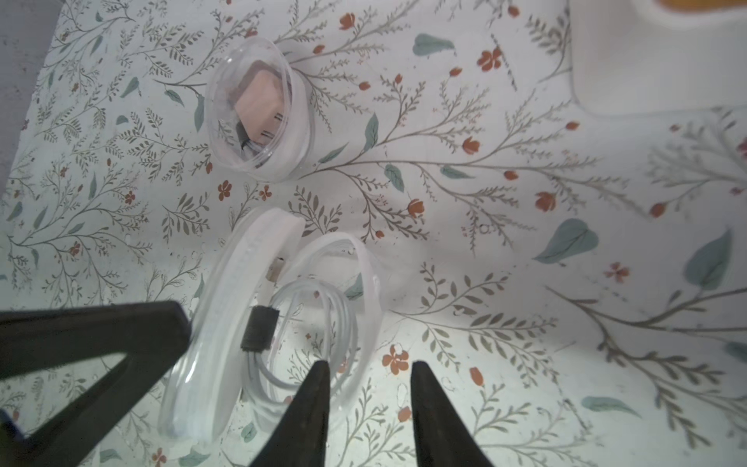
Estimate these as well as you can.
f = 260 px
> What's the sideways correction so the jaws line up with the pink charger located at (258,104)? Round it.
9 centimeters left.
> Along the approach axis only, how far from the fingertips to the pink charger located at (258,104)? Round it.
Approx. 16 centimeters.
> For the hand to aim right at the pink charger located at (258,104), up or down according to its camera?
Up.
